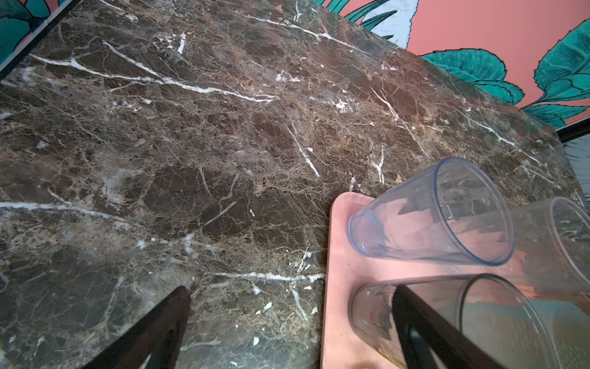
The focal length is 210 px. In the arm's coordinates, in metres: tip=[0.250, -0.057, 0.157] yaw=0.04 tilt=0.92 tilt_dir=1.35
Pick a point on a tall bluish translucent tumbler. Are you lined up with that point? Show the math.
Tall bluish translucent tumbler: at (439, 219)
Spot straight below the gripper: (242, 285)
Error right in the image ≈ 0.119 m
Error up in the image ≈ 0.043 m
Image right, in the arm's axes = (cos(yaw), sin(yaw)) = (cos(0.04), sin(0.04)) = (0.999, 0.040)
Image up, in the arm's axes = (-sin(yaw), cos(yaw)) = (-0.040, 0.999)
Move = error right × image right + error up × image up = 0.119 × (0.999, 0.040) + 0.043 × (-0.040, 0.999) = (0.117, 0.048) m
New position = tip + move = (0.250, -0.057) + (0.117, 0.048) = (0.367, -0.009) m
Distance to move = √(0.117² + 0.048²) = 0.126 m
Lined up (within 0.02 m)? 0.126 ≥ 0.02, so no
